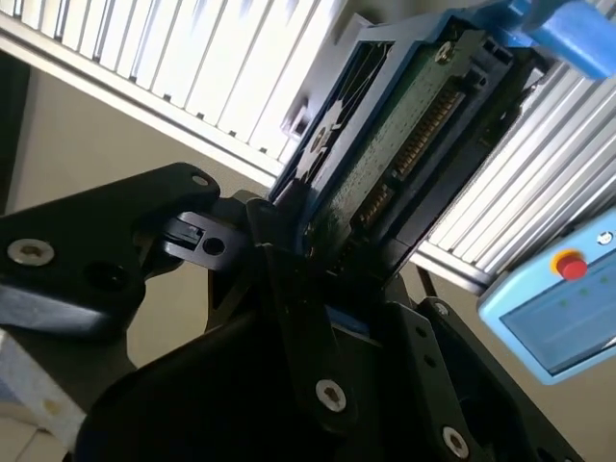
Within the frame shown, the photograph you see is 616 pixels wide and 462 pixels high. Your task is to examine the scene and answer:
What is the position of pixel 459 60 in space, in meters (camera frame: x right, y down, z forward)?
(0.039, -0.043, 0.096)

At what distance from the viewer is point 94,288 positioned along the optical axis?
68 millimetres

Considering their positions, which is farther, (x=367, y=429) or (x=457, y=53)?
(x=457, y=53)

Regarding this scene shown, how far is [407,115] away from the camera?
0.349ft

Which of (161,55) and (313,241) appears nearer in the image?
(313,241)

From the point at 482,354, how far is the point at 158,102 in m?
0.432

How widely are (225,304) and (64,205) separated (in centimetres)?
4.4

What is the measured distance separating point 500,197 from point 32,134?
1.512 meters

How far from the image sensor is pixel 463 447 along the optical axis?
0.069m

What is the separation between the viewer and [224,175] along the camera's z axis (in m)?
1.353

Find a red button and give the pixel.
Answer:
[570,264]

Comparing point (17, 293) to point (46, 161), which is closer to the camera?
point (17, 293)

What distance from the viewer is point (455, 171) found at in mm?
100

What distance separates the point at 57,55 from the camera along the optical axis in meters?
0.411

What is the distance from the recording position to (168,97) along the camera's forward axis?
432mm

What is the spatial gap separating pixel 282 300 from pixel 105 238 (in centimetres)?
3.9

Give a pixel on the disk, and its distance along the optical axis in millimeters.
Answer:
(404,126), 105 millimeters

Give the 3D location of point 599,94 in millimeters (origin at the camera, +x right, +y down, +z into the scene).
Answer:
(307, -141, 396)

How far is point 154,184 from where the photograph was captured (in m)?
0.101
